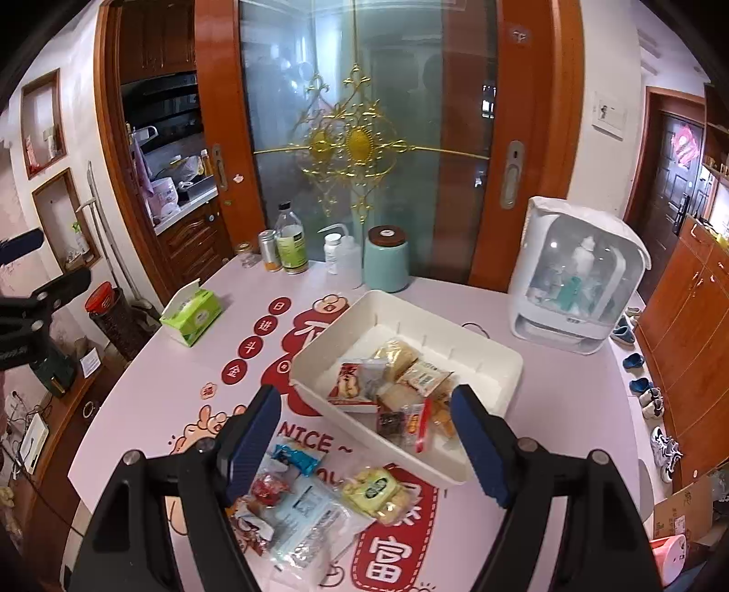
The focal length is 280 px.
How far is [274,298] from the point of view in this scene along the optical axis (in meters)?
0.667

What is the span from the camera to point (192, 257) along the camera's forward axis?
141.1cm

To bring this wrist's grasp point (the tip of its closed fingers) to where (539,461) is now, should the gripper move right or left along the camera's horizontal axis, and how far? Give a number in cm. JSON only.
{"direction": "right", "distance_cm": 5.1}

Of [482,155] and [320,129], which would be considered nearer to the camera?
[482,155]

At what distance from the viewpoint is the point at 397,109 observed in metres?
0.483

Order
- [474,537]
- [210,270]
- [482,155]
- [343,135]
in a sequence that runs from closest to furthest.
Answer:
[474,537] < [482,155] < [343,135] < [210,270]

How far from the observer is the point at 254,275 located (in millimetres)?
746

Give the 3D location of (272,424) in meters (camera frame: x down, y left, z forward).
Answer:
(0.045, 0.037, 0.101)

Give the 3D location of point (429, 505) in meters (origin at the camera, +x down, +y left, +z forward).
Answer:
(0.275, -0.092, 0.322)

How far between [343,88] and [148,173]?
1.132 metres

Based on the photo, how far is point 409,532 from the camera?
295 millimetres

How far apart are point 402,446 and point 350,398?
4.27 inches

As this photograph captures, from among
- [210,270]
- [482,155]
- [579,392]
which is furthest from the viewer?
[210,270]

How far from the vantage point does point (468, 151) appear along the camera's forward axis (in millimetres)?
505

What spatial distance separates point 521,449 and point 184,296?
2.202ft

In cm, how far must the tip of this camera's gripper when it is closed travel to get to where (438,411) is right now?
30.9

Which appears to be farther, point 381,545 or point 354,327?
point 354,327

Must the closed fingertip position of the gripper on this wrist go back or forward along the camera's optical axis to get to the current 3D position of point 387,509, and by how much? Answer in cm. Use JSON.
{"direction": "forward", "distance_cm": 16.9}

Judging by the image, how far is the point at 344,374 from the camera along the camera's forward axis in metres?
0.438

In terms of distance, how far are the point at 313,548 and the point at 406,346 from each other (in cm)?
37.4

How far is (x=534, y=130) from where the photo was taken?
0.398m

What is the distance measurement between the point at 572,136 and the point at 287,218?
0.693 meters

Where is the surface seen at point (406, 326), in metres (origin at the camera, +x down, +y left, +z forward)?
(0.024, -0.080, 0.538)

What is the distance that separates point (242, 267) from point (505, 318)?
29.16 inches

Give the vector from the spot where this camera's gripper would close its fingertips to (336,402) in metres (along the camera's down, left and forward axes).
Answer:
(0.104, 0.046, 0.293)

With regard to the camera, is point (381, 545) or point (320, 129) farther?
point (320, 129)

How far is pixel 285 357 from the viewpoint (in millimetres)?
531
